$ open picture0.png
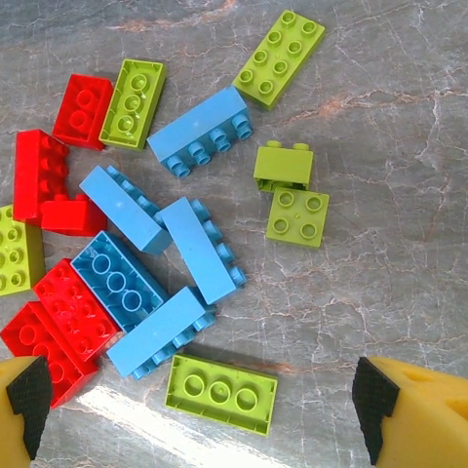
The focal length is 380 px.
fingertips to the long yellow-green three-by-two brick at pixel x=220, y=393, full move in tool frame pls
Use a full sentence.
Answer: For the tool tip to get to the long yellow-green three-by-two brick at pixel x=220, y=393, move it 1.2 cm to the right, 11.5 cm down and 9.4 cm forward.
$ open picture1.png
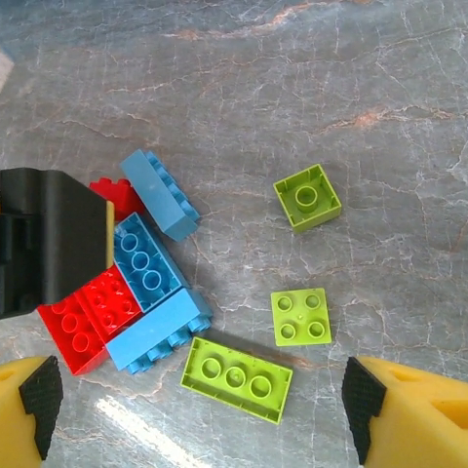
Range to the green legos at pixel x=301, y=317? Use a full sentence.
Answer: Seen from the camera, the green legos at pixel x=301, y=317 lies at a depth of 22.1 cm.
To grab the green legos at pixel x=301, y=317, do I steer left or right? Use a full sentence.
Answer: The green legos at pixel x=301, y=317 is positioned to the gripper's right.
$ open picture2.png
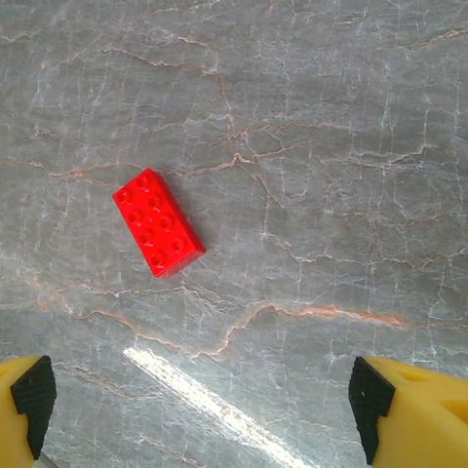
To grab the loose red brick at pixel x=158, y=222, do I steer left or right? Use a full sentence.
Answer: The side of the gripper that the loose red brick at pixel x=158, y=222 is on is the left.
